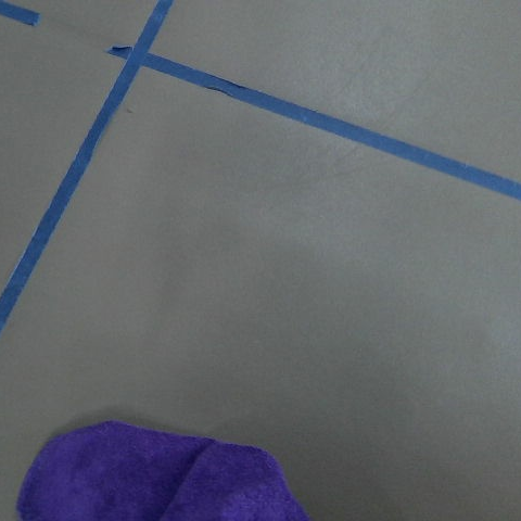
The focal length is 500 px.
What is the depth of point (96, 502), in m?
0.246
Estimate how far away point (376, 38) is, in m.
0.319
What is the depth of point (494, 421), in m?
0.261
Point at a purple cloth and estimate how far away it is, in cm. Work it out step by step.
Position in the image: (112, 471)
Endpoints: (28, 471), (281, 471)
Size in the image = 281 - 28 = 253 px
True size ≈ 12.6 cm
Distance = focal length × true size / size in the image = 500 × 12.6 / 253 = 24.9 cm
